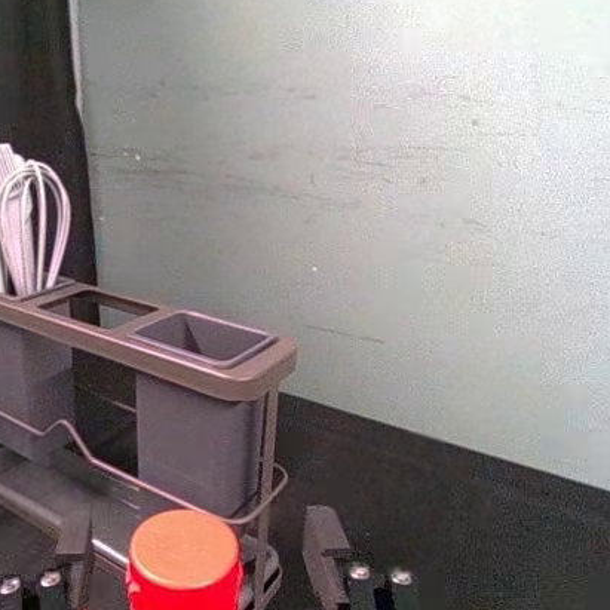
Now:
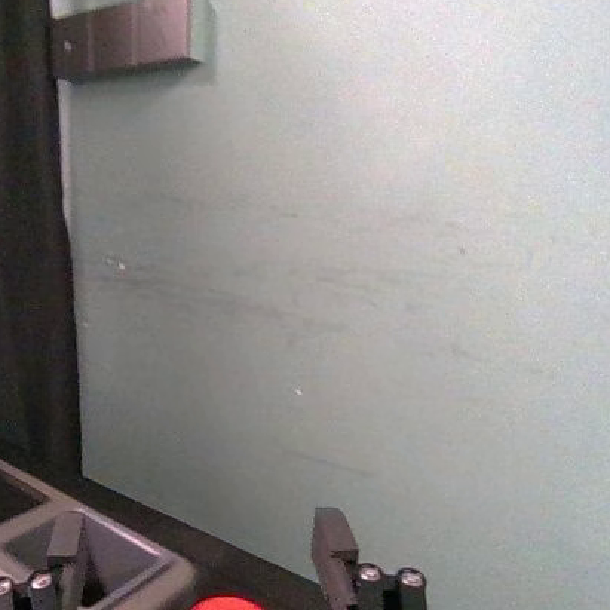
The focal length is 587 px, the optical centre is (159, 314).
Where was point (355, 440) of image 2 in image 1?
[366, 308]
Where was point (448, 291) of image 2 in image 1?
[460, 162]
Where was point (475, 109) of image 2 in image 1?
out of view
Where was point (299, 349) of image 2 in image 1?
[314, 227]
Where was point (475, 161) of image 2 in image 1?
[492, 32]
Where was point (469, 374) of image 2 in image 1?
[475, 240]
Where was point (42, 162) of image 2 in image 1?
[53, 53]
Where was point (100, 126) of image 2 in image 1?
[112, 14]
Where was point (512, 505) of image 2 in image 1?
[508, 356]
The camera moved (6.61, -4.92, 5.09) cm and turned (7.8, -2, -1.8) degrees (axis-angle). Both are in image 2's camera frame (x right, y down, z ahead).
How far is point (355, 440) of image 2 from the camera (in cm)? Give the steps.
Same point in image 1: (366, 308)
Lens distortion: small
Without the rotation = (366, 308) rotated by (-7.8, 2, 1.8) degrees = (390, 396)
Disparity in y = 396 - 440 = -44 px
Pixels from centre = 396 - 314 = 82 px
Depth = (focal length * move down - pixels from centre * move ahead) / disparity = (587 * (-4.92) - 82 * 5.09) / (-44) = (-2888.04 - 417.38) / (-44) = -3305.42 / (-44) = 75.1 cm
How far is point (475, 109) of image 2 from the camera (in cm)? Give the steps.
Same point in image 1: out of view, so can't triangulate
Depth by eye ≈ 60.5 cm
